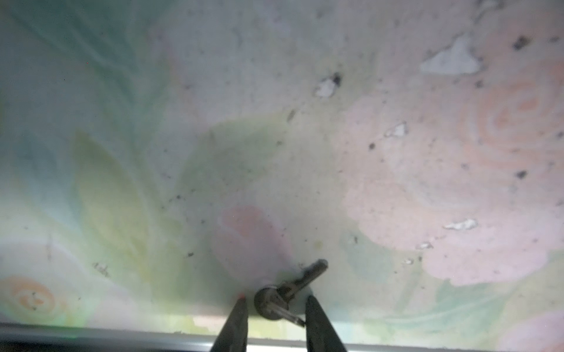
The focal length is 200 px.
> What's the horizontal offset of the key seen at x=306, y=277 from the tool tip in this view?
1.5 cm right
